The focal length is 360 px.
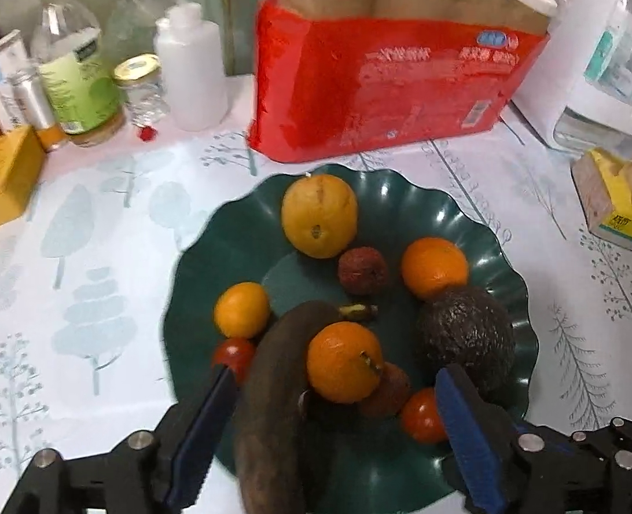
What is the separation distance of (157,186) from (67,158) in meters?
0.143

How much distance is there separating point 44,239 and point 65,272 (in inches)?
2.07

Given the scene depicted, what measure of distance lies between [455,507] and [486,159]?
32.1cm

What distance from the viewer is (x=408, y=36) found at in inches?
8.02

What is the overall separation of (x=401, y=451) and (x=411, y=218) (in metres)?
0.166

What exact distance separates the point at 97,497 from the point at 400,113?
31.3 centimetres

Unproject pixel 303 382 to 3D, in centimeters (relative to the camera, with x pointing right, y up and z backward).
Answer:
(-0.6, -6.1, -16.5)

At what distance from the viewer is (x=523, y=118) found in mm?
389

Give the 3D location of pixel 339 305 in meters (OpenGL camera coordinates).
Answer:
(0.015, -0.032, -0.231)

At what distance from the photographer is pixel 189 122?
32.1 cm

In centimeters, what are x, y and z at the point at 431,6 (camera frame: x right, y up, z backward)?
(7.5, 17.2, -18.9)

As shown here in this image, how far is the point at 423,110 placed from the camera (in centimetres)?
28.7

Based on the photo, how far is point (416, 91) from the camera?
26.0 cm

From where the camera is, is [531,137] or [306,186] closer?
[306,186]

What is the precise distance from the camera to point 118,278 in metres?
0.238

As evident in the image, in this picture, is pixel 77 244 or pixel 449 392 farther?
pixel 77 244

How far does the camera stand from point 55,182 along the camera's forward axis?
0.291 metres

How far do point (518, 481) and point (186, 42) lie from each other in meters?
0.345

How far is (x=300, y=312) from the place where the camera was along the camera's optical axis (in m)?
0.195

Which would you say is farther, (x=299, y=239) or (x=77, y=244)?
(x=77, y=244)

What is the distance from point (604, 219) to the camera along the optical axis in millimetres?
270

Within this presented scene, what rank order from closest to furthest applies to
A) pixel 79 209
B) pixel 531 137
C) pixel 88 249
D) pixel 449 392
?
1. pixel 449 392
2. pixel 88 249
3. pixel 79 209
4. pixel 531 137

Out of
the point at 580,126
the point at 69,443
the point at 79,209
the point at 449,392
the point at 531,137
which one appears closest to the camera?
the point at 449,392
